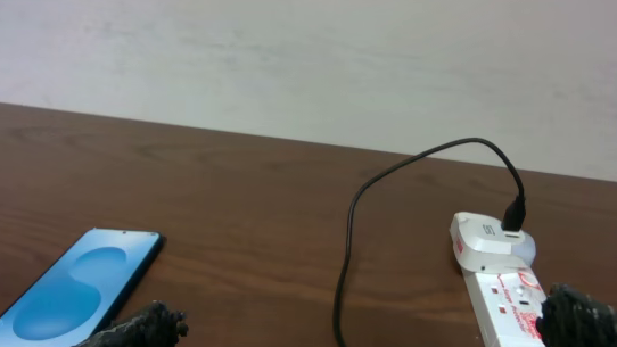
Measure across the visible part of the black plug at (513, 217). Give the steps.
True size ≈ 3.5 cm
Endpoints: (509, 230), (521, 196)
Apparent size = √((521 - 509)² + (230 - 196)²) = 36 px
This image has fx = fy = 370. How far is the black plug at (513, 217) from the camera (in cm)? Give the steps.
Depth = focal length · true size / apparent size = 370 · 3.5 / 36 = 36.0 cm
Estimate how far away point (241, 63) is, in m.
0.569
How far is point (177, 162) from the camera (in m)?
0.523
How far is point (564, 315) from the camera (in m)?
0.085
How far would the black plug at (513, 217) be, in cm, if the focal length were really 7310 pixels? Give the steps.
Depth = focal length · true size / apparent size = 7310 · 3.5 / 36 = 710.7 cm
